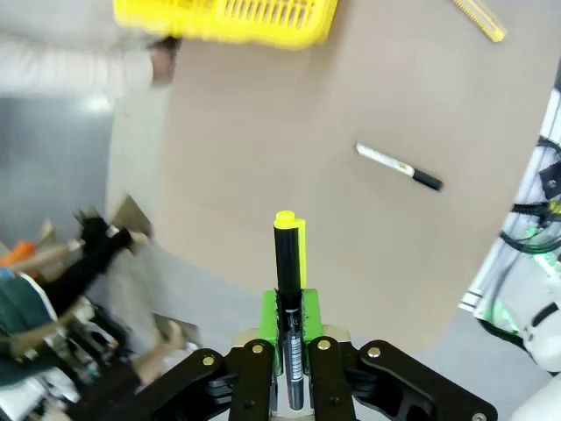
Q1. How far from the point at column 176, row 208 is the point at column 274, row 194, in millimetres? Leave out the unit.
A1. 203

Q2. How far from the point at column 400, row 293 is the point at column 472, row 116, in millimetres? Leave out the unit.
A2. 306

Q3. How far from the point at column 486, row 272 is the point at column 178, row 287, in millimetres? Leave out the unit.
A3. 1706

